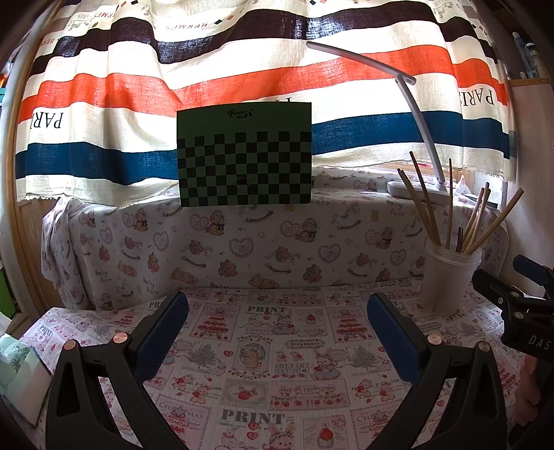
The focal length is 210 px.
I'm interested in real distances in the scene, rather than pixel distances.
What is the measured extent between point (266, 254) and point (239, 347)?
0.467 ft

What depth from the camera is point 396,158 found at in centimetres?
37.6

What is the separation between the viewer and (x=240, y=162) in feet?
0.821

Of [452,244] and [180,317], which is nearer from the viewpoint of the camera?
[180,317]

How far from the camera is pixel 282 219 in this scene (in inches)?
11.75

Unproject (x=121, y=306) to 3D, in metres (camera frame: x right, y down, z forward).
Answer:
(-0.316, 0.154, 0.331)

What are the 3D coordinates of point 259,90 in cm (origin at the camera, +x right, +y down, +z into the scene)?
(-3.1, -26.7, 34.0)

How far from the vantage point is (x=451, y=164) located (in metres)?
0.261

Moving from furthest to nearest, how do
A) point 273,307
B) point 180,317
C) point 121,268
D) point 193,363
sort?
point 121,268, point 273,307, point 193,363, point 180,317

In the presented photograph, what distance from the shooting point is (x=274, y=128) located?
23.7 cm

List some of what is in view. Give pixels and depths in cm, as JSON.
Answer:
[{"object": "green checkered box", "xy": [244, 154], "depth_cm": 24.7}, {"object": "striped curtain", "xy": [242, 69], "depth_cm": 27.7}]

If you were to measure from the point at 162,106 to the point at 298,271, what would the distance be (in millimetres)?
348

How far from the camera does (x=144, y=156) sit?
28.6 cm

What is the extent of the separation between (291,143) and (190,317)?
26.3 cm

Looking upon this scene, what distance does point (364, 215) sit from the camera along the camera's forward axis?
0.300 m

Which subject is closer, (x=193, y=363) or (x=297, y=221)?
(x=193, y=363)

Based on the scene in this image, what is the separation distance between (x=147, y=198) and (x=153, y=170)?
5.0 centimetres

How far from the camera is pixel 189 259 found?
0.314m
